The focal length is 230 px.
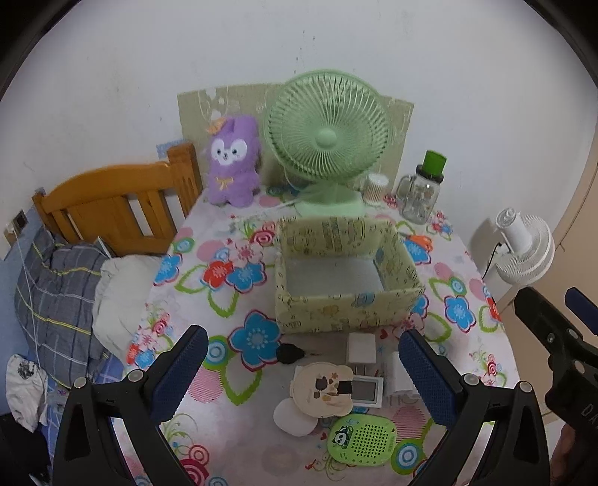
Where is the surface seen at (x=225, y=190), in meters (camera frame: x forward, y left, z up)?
(0.512, 0.184, 0.171)

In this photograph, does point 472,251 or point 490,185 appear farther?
point 472,251

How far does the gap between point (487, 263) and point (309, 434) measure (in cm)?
84.5

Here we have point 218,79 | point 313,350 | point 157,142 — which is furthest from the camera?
point 157,142

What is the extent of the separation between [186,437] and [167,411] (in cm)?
25.9

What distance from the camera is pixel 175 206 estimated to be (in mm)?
657

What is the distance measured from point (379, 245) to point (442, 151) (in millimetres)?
421

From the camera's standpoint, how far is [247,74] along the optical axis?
0.40 metres

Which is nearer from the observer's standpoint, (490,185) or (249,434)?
(249,434)

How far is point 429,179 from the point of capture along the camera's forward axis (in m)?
0.45

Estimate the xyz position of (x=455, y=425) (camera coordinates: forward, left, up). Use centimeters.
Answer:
(4.3, -4.6, -4.9)

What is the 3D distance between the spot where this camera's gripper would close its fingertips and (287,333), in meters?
0.22

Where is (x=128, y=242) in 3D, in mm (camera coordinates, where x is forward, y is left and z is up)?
(726, 696, 76)

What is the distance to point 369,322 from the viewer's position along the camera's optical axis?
0.33 meters

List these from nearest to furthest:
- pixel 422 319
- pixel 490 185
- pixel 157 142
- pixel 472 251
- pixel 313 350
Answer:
pixel 313 350, pixel 422 319, pixel 157 142, pixel 490 185, pixel 472 251

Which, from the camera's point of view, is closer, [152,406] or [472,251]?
[152,406]

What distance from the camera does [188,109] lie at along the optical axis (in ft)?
1.46

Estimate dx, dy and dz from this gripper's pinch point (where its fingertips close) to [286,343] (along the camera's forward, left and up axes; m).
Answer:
(0.192, 0.022, -0.086)

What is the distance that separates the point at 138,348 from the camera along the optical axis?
0.29 metres

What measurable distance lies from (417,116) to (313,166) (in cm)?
36.9

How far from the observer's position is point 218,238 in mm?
470

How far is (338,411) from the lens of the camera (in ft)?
0.77

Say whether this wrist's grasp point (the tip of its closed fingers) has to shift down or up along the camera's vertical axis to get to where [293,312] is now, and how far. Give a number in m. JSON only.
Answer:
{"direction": "down", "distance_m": 0.027}

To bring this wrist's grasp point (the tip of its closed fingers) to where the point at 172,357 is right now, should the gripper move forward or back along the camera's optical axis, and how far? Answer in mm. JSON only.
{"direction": "back", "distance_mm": 53}

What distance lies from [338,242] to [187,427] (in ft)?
1.26

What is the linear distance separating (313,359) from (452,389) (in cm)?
27.1

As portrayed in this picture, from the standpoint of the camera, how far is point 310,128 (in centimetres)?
32.1
